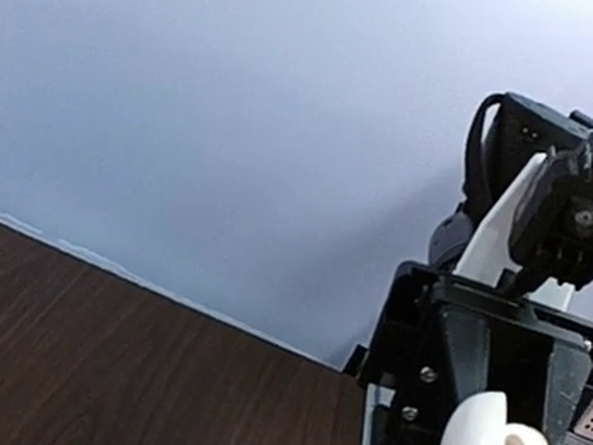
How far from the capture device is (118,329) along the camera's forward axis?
0.642 meters

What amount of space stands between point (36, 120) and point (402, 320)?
698 mm

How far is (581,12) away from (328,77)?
32.6 cm

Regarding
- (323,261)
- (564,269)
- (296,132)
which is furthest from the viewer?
(323,261)

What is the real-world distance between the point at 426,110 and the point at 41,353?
52.3 centimetres

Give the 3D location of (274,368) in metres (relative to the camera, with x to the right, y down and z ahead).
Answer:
(-0.026, 0.179, 0.691)

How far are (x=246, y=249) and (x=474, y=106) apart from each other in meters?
0.350

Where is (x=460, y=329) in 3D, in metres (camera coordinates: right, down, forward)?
(0.060, 0.038, 0.202)

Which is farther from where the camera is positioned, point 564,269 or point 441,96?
point 441,96

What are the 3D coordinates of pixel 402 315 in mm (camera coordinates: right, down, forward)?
(44, 38, 234)

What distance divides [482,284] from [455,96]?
49.0 cm

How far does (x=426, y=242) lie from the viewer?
2.417 feet

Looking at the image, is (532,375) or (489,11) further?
(489,11)

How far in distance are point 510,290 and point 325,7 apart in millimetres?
519

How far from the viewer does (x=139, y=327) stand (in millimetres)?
657

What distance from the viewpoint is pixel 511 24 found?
638 mm

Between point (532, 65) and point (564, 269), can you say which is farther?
point (532, 65)

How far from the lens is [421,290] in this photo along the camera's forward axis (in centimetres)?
22.9

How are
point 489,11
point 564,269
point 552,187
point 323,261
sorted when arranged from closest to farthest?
point 552,187 < point 564,269 < point 489,11 < point 323,261

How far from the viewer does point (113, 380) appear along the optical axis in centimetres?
55.9

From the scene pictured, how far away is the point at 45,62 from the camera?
0.735 m

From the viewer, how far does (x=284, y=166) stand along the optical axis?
2.410 feet

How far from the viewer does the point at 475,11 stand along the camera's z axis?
2.100 feet
